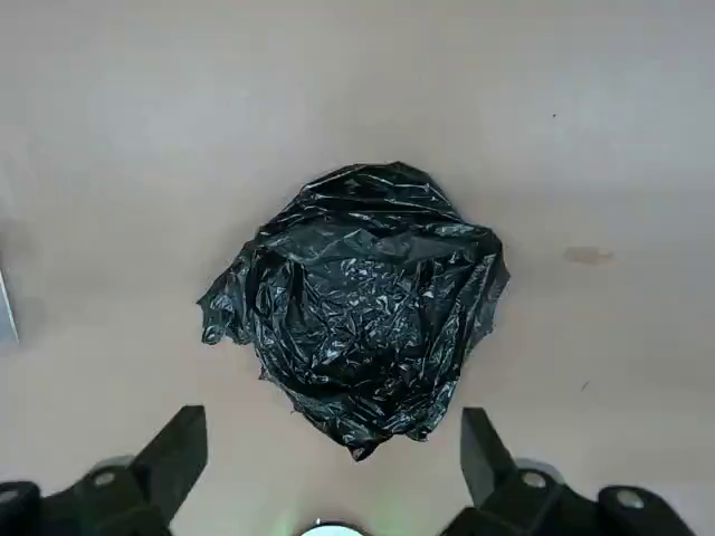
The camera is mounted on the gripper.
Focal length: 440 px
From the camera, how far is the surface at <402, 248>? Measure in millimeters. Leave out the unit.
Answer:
466
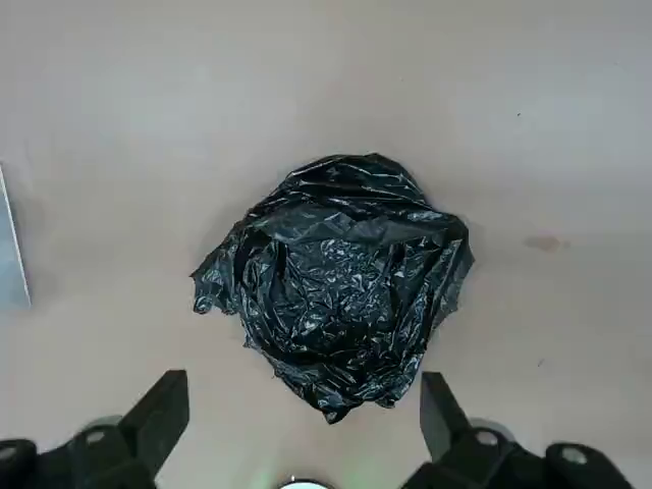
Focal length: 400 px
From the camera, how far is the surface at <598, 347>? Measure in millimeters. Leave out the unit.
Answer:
643
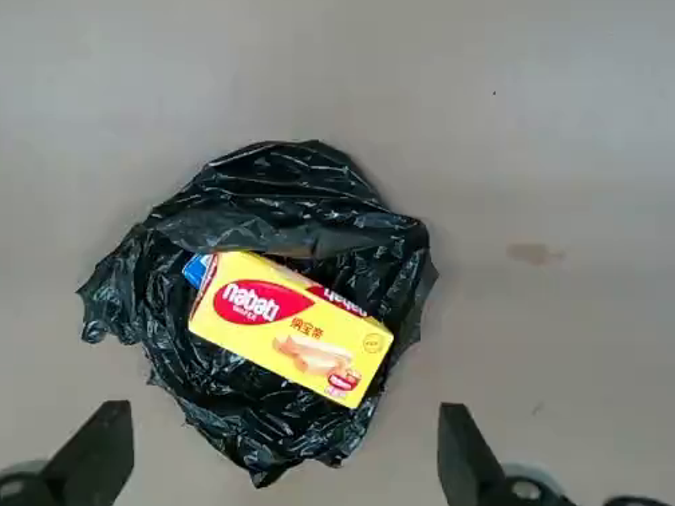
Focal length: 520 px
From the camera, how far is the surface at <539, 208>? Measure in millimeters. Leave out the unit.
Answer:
622
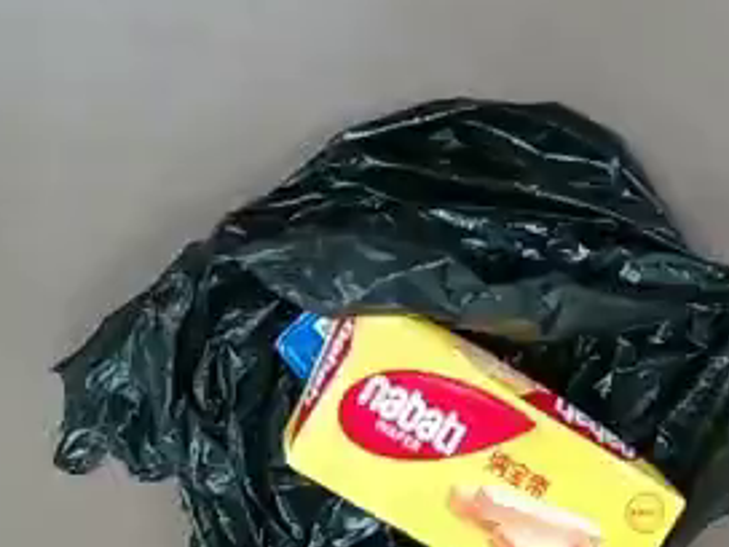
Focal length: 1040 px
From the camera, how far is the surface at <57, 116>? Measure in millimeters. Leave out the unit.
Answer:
620
